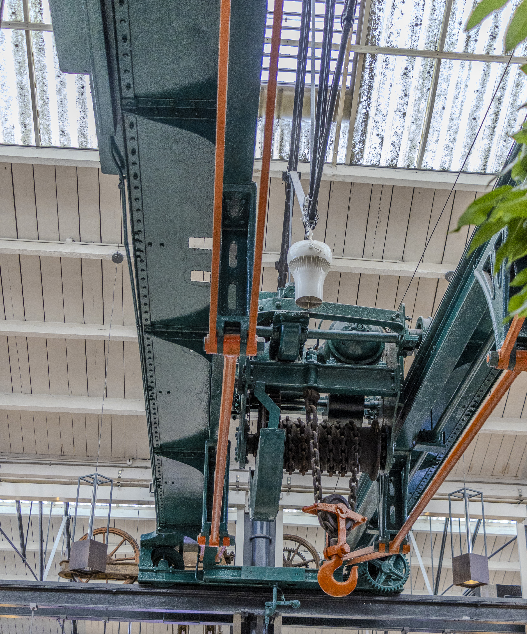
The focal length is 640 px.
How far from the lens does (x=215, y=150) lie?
404 centimetres

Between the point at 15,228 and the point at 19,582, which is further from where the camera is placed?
the point at 15,228

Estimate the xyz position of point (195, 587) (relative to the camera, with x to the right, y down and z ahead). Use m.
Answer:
(-0.83, 3.27, 7.75)

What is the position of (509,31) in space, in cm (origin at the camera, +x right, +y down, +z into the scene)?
(44, -51, 114)

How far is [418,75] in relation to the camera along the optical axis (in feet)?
36.1

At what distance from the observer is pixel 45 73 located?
11.1 m

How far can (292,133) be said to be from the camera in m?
6.75

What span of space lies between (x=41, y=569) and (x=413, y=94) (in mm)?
10746

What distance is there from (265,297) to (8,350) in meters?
10.1

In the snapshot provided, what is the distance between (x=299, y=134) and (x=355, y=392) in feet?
8.70

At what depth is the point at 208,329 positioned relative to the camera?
5109 millimetres

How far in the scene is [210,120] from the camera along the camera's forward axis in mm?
4148

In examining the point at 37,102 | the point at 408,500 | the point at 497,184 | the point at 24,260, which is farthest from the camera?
the point at 24,260

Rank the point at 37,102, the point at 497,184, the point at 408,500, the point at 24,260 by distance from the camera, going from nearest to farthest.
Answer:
the point at 497,184 → the point at 408,500 → the point at 37,102 → the point at 24,260

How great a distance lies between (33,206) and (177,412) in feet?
25.6

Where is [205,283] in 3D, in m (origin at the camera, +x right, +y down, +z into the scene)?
(-0.47, -0.27, 5.11)

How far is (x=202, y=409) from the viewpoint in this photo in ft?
20.5

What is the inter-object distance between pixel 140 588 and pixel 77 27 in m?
6.35

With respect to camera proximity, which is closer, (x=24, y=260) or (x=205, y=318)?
(x=205, y=318)

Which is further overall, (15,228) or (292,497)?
(292,497)

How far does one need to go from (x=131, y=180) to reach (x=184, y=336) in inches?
61.7

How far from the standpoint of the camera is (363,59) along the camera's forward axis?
10.8m

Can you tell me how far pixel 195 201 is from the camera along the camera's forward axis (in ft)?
14.8
